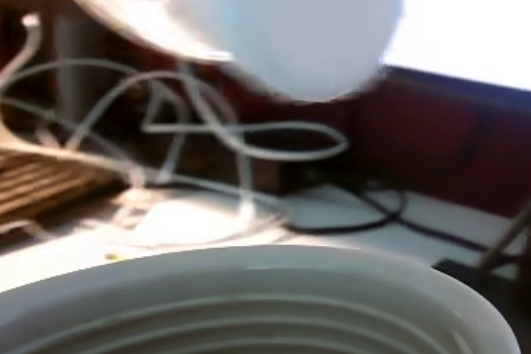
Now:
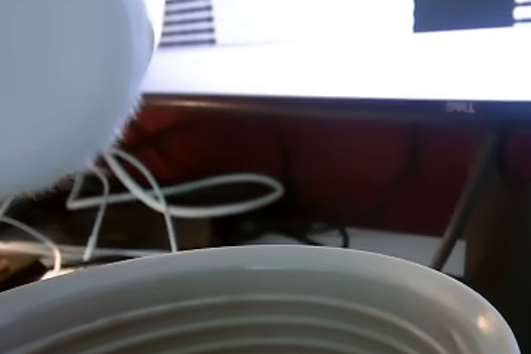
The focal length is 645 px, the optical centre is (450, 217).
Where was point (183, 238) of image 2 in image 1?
[262, 175]
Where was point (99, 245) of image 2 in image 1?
[176, 171]
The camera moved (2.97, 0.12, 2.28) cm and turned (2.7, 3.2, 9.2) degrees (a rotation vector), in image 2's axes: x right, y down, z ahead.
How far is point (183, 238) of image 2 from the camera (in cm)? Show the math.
Match in image 1: (262, 175)
Lens distortion: too large to triangulate
Depth ≈ 51.1 cm
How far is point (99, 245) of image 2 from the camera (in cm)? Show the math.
Match in image 1: (176, 171)
Lens distortion: too large to triangulate
Depth ≈ 49.8 cm
